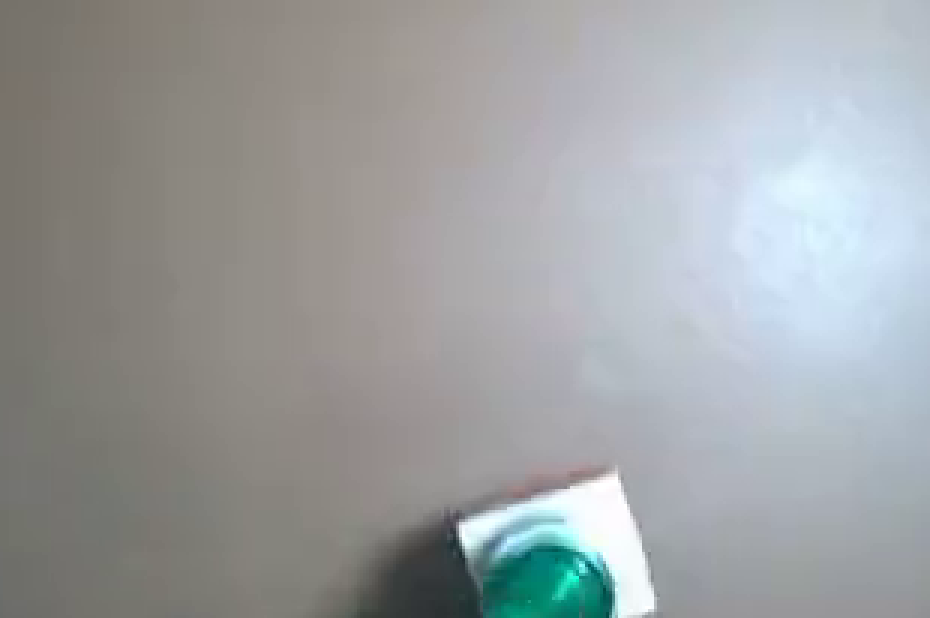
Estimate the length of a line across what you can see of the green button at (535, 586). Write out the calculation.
Physical size ~ 2.5 cm
Edges: (485, 576), (614, 604)
Size in pixels = sqrt((614 - 485)**2 + (604 - 576)**2) = 132 px
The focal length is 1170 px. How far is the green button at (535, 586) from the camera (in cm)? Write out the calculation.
Depth = focal length * physical size / size in pixels = 1170 * 2.5 / 132 = 22.2 cm
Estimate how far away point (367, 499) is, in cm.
29.6
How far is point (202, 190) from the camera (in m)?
0.296
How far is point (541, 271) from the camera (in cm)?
29.4
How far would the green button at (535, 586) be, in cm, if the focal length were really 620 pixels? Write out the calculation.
Depth = focal length * physical size / size in pixels = 620 * 2.5 / 132 = 11.7 cm
